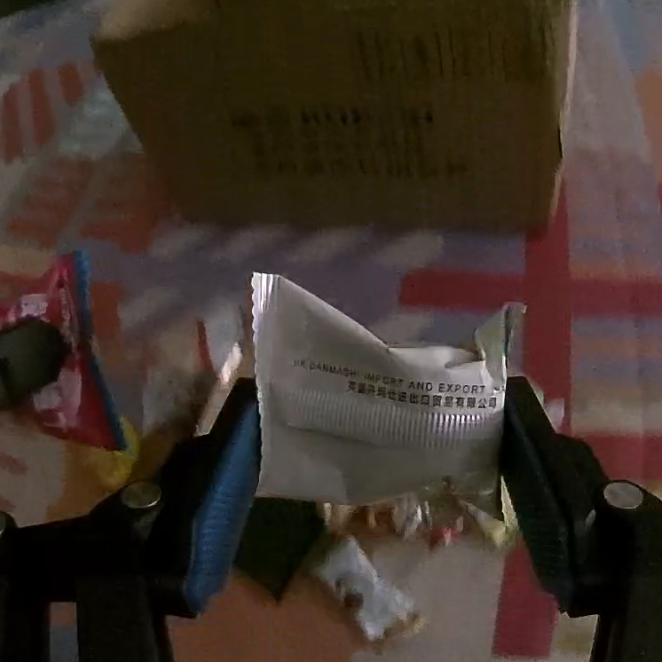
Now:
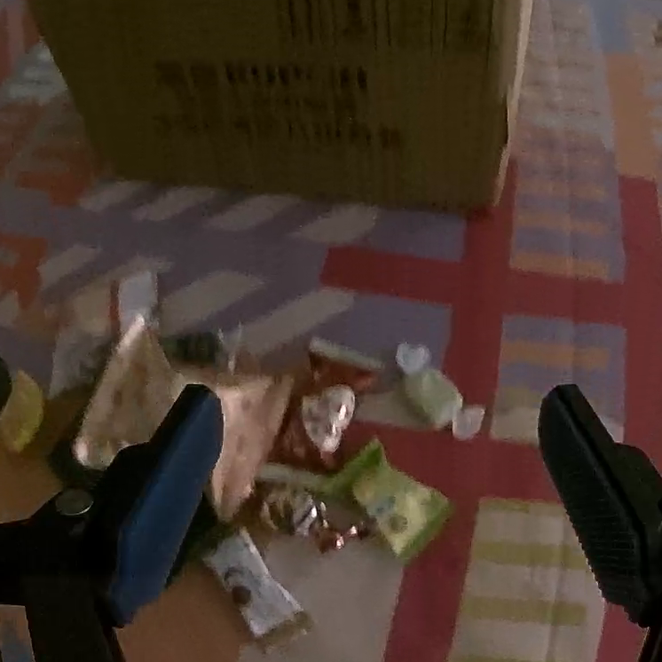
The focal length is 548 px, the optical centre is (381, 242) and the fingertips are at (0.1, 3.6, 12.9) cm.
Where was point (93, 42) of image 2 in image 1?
[160, 96]
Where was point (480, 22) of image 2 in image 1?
[535, 59]
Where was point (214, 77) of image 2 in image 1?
[287, 123]
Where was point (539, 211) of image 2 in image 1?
[591, 223]
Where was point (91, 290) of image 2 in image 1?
[175, 329]
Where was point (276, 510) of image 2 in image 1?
[382, 516]
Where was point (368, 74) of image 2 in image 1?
[435, 112]
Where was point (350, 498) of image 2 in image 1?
[451, 497]
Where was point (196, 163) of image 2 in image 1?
[267, 204]
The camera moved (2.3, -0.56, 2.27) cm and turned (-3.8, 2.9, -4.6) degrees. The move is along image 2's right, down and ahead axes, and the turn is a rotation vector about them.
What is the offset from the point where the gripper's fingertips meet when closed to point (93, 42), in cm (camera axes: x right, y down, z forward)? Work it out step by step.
Same point in image 1: (160, 96)
Lens distortion: too large to triangulate
Estimated depth ~ 22.2 cm
Right of the camera ~ -13.7 cm
Down from the camera ~ -9.5 cm
Offset = (right, down, depth) - fingertips = (-13.7, -9.5, 22.2) - (0.1, 3.6, 12.9) = (-13.8, -13.1, 9.3) cm
Would closing now pinch that exact spot? no
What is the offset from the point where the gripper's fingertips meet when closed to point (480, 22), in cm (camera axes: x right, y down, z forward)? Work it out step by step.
Same point in image 1: (535, 59)
Lens distortion: too large to triangulate
Estimated depth ~ 18.7 cm
Right of the camera ~ 3.6 cm
Down from the camera ~ -8.1 cm
Offset = (right, down, depth) - fingertips = (3.6, -8.1, 18.7) - (0.1, 3.6, 12.9) = (3.5, -11.7, 5.8) cm
Would closing now pinch that exact spot? no
